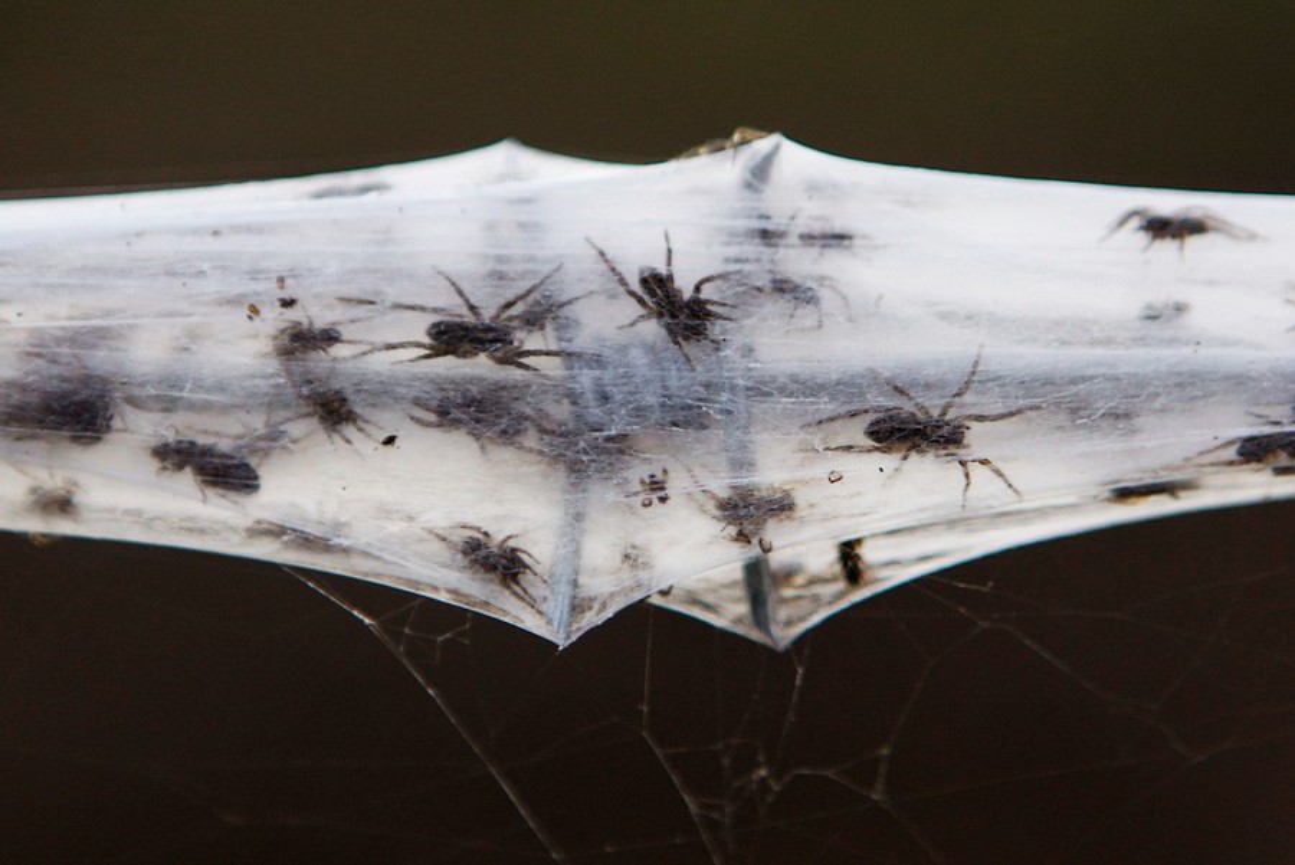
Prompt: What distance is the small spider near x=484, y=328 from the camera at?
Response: roughly 8.2 centimetres

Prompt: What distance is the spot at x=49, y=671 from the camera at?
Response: roughly 10.4 centimetres

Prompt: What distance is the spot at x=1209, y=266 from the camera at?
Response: roughly 8.7 centimetres

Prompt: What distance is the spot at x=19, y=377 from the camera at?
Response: roughly 8.2 centimetres

